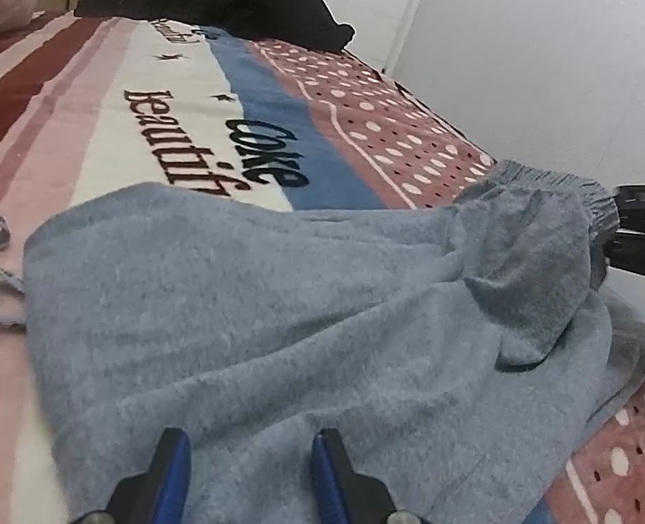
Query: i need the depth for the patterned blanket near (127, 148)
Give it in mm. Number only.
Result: 299
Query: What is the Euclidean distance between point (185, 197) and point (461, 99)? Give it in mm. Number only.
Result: 2410
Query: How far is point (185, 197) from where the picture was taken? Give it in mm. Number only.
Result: 187
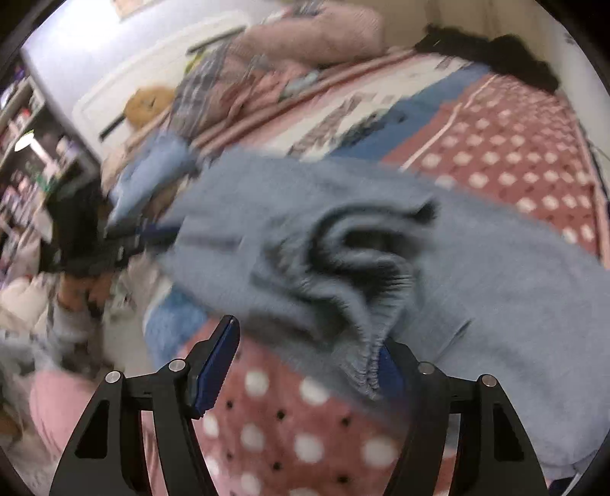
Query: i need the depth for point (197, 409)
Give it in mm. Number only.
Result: 58
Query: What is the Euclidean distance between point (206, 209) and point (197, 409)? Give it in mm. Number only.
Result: 249
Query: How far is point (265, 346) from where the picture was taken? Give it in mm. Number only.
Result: 164
